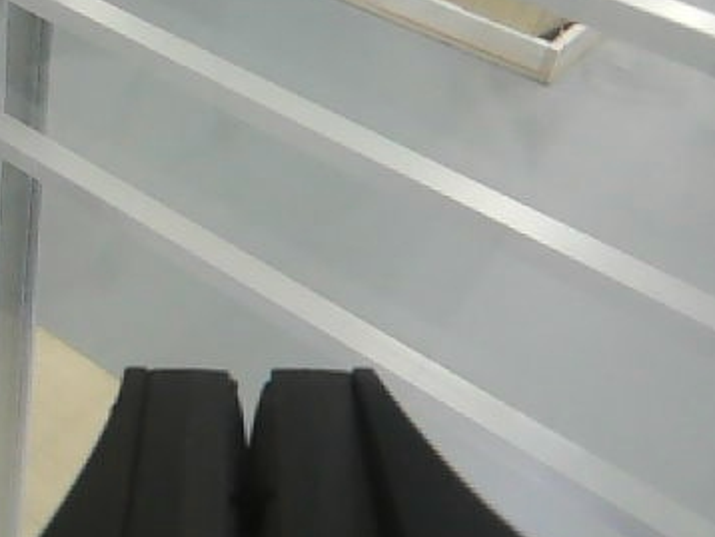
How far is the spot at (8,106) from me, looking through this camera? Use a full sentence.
The spot at (8,106) appears at a camera distance of 37.3 centimetres.
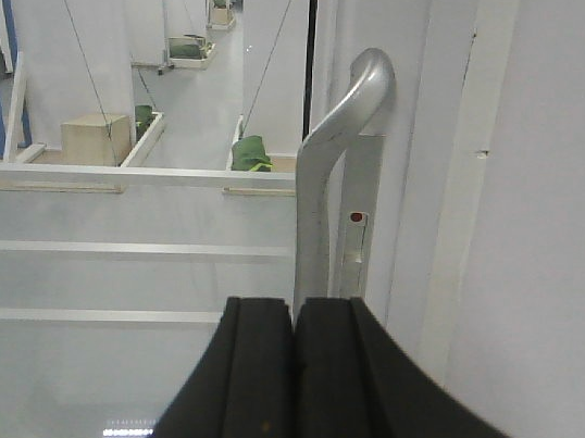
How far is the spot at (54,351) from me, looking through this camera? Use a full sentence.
The spot at (54,351) appears at a camera distance of 48.2 centimetres.
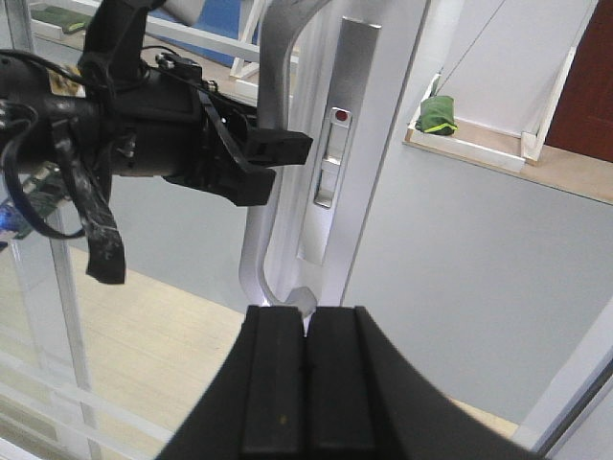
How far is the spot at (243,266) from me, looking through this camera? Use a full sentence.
The spot at (243,266) appears at a camera distance of 45.6 centimetres.
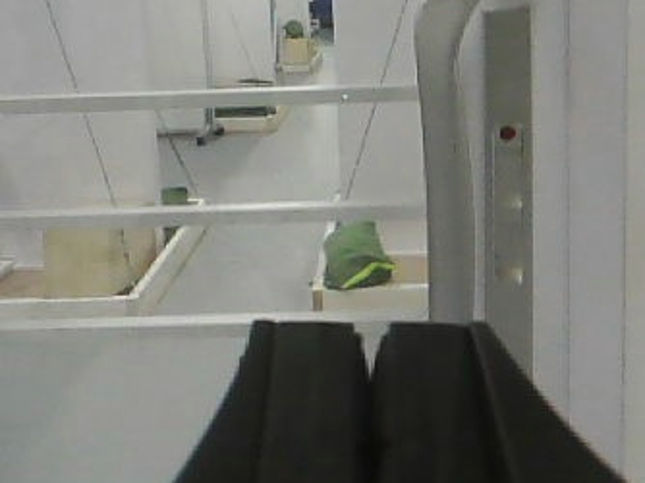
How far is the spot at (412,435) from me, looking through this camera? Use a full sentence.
The spot at (412,435) appears at a camera distance of 9.7 centimetres.
